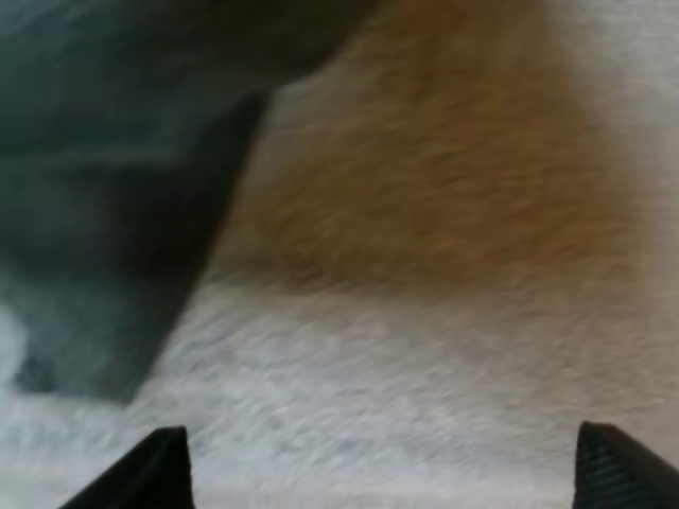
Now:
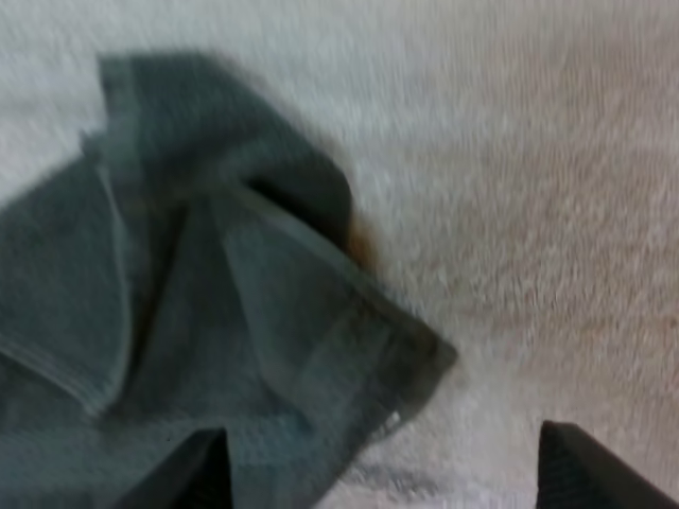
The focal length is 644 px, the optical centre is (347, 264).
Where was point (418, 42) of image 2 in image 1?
out of view
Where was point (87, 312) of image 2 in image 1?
out of view
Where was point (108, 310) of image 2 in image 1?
out of view
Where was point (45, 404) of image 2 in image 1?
out of view
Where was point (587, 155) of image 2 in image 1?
out of view
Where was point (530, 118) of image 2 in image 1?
out of view
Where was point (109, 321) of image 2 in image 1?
out of view
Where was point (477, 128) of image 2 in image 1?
out of view
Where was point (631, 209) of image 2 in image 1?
out of view
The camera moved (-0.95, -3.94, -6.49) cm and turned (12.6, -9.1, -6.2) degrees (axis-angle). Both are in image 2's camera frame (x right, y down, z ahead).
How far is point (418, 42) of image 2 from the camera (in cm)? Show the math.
In image 1: out of view, so can't triangulate
Estimated depth ≈ 27.8 cm
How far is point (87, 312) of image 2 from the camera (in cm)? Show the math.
In image 1: out of view, so can't triangulate
Estimated depth ≈ 28.2 cm
